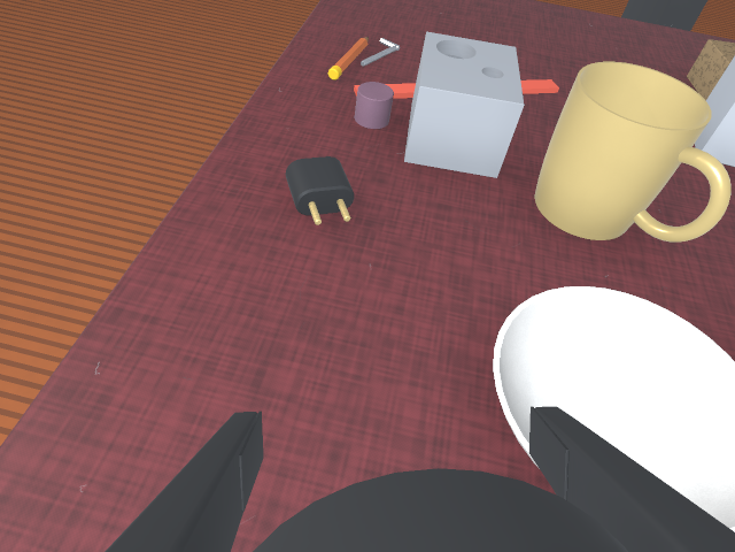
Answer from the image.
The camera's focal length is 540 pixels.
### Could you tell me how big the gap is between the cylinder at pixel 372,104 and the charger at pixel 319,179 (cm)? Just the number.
7.4

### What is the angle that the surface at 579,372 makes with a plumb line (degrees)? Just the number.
90

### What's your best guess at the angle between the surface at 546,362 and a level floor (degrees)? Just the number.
28

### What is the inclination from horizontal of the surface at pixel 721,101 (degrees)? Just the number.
90

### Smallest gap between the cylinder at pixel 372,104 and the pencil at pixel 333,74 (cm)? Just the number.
5.0

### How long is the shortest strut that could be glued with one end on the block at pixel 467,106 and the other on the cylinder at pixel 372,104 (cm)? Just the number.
1.7

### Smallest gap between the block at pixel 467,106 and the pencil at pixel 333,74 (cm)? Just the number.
6.9

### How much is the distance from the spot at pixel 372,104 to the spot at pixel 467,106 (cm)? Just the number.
8.2

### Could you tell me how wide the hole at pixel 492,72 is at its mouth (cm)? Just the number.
1.6

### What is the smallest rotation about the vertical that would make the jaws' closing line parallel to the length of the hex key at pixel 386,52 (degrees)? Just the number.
50

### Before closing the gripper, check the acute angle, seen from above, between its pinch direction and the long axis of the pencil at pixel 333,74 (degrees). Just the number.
68

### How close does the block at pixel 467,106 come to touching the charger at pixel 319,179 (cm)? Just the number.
5.7

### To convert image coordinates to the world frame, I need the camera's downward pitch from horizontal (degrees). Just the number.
47

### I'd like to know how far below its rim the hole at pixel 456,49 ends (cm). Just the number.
1.2

